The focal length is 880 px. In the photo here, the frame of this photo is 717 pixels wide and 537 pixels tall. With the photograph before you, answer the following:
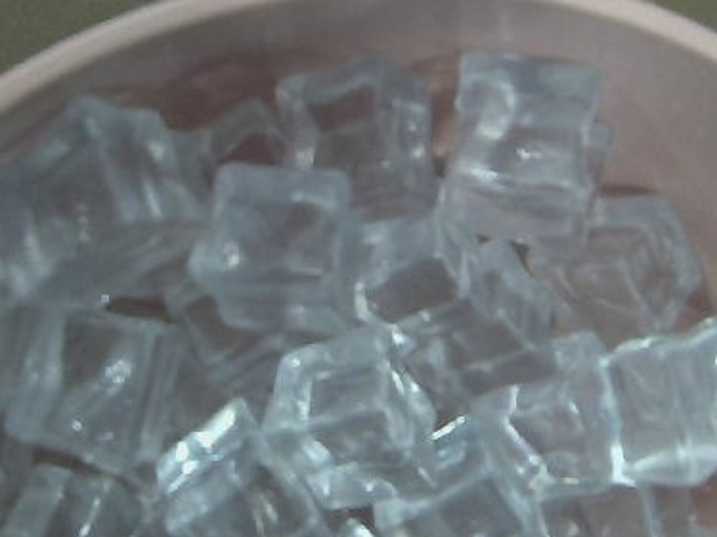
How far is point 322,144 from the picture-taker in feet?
0.49

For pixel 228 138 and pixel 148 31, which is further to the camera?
pixel 228 138

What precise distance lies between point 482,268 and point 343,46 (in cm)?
4.7

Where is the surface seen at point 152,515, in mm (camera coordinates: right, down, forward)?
(-35, 42, 153)

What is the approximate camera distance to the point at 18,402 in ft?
0.42

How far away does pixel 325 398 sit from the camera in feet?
0.51

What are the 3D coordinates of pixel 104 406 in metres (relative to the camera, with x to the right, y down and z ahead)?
(-0.040, 0.022, 0.140)

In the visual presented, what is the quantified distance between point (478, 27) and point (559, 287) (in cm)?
6.0

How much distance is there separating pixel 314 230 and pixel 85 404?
1.77 inches

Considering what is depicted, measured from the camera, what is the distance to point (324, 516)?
161mm

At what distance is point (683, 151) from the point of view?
0.503 feet

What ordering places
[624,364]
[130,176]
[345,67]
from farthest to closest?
[624,364], [345,67], [130,176]

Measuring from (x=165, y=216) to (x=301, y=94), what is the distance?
0.123 ft

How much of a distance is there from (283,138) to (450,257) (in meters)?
0.04

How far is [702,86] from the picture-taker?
12.9 centimetres

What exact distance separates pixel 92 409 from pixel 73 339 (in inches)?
0.59

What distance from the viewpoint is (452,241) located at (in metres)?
0.15

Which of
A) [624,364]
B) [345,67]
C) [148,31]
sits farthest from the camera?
[624,364]

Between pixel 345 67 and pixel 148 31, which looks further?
pixel 345 67

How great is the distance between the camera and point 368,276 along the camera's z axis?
150 mm

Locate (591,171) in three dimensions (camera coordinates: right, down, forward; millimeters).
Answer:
(38, -16, 147)

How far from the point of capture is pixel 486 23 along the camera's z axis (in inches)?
4.88

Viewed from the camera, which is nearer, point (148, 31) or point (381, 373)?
point (148, 31)
